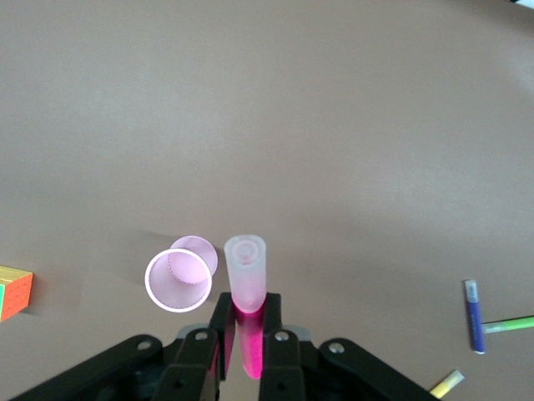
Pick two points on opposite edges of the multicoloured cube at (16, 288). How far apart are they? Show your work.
Actual size ≈ 6.9 cm
Edges: (16, 269), (16, 313)
Size in the image = 313 - 269 = 44 px
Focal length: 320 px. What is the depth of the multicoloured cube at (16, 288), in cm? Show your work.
Distance from the camera = focal length × actual size / size in the image = 320 × 6.9 / 44 = 50.2 cm
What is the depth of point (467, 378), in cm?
56.7
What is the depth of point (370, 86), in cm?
50.7
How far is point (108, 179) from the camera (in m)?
0.514
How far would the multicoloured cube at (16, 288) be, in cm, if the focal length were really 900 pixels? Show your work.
Distance from the camera = focal length × actual size / size in the image = 900 × 6.9 / 44 = 141.1 cm
